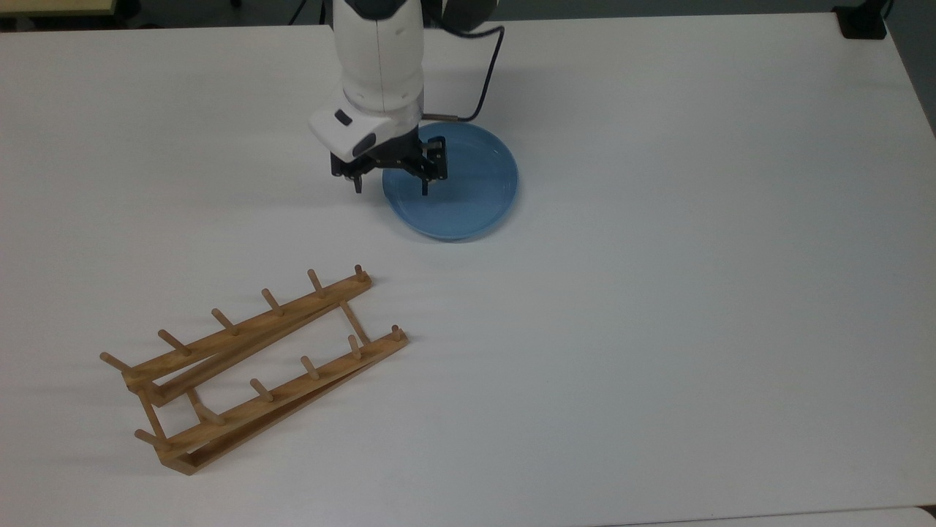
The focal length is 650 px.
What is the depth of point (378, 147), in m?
0.756
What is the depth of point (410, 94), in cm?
68.2
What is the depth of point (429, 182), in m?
0.875
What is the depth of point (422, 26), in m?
0.629
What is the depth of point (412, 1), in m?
0.592
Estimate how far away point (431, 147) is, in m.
0.811
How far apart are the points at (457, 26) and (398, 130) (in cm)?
12.8
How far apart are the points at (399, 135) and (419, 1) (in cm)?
17.2
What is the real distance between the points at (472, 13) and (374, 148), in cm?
18.8
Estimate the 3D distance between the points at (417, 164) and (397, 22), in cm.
26.7
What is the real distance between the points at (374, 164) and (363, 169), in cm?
2.2
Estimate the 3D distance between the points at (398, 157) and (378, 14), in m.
0.215
